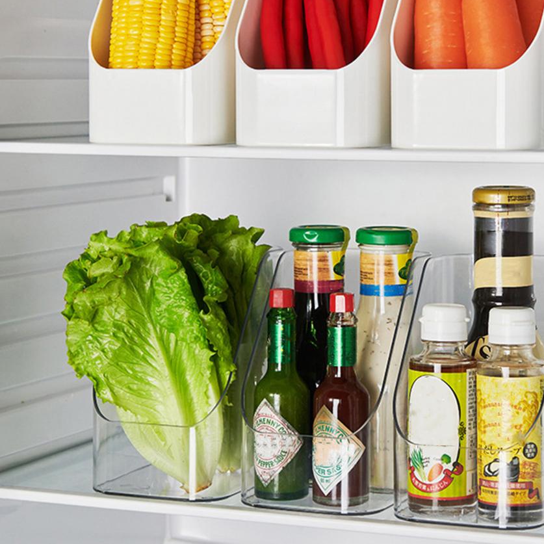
The camera sees the glass bottle at pixel 381,333 at a depth of 118.8 centimetres.
The camera sees the tabasco pepper sauce bottle at pixel 341,416 at a depth of 115.6 centimetres.
Measured point to point, the green leafy vegetable at pixel 166,335 and the surface at 254,166 are 28.3 centimetres apart.
Of the white plastic storage bin at pixel 512,88 and the surface at 47,421, the one sitting further away is the surface at 47,421.
Between the surface at 34,314 and the glass bottle at pixel 381,333, the distance is 27.7 centimetres.
